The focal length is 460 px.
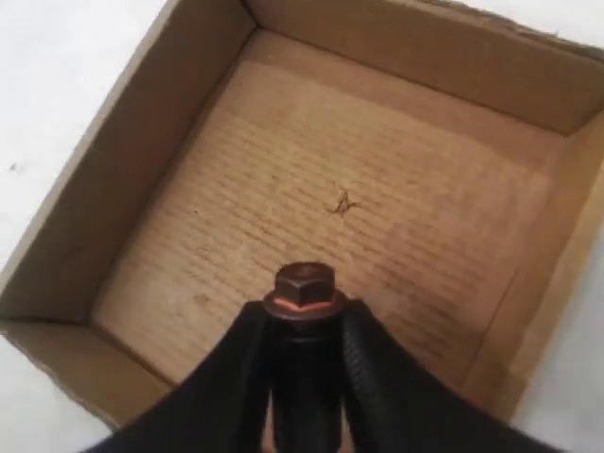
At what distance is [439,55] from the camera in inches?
6.57

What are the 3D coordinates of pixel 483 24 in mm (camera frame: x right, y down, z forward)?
(56, -57, 145)

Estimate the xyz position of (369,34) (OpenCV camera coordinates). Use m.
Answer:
(0.025, -0.065, 0.177)

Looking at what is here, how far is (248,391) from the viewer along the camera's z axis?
81mm

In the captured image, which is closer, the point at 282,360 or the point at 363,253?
the point at 282,360

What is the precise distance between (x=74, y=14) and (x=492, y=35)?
0.21 meters

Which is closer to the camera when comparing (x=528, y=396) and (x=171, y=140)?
(x=528, y=396)

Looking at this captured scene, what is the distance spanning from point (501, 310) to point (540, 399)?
0.099 feet

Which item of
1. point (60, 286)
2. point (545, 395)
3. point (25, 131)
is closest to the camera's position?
point (545, 395)

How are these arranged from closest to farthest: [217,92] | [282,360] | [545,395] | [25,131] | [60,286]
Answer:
[282,360]
[545,395]
[60,286]
[217,92]
[25,131]

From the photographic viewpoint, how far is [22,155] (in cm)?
23.3

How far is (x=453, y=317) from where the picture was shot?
0.534 feet

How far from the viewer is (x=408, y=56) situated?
17.7 centimetres

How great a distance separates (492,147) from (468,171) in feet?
0.04

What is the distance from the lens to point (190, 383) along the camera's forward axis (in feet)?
0.26

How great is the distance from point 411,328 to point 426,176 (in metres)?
0.06

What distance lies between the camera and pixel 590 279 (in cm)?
15.7

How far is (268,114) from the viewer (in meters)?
0.20

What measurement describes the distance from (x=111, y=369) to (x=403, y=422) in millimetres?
142

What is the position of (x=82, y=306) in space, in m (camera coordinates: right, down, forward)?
(-0.091, 0.041, 0.193)

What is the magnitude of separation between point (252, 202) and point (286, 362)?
101 millimetres

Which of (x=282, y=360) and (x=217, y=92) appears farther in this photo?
(x=217, y=92)

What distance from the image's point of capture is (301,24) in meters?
0.19
